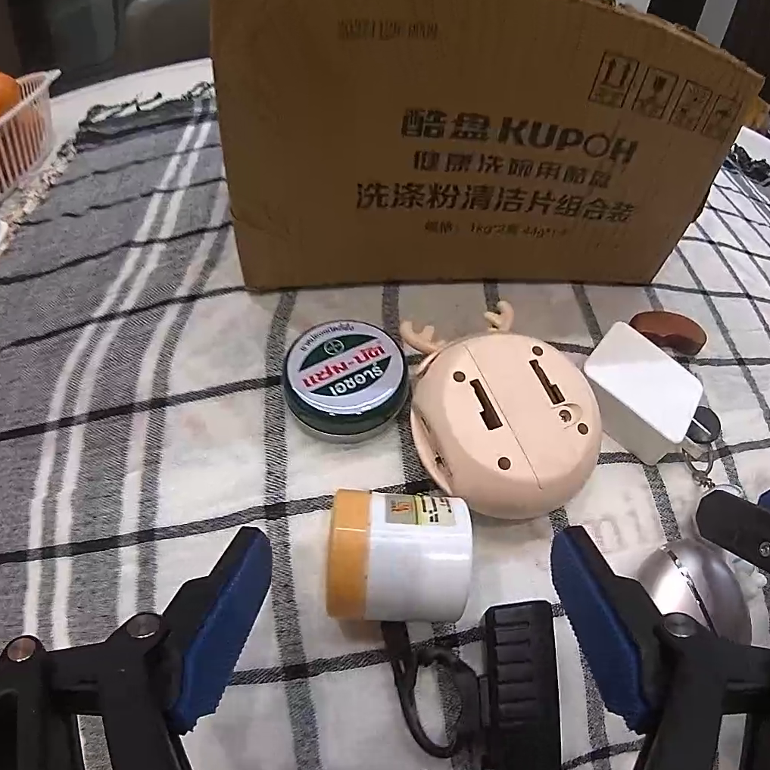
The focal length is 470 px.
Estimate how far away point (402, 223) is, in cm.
18.9
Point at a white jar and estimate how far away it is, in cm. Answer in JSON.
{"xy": [399, 555], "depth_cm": 12.0}
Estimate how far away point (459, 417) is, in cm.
15.1
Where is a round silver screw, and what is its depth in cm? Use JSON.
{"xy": [139, 627], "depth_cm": 6.8}
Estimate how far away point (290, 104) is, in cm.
13.1
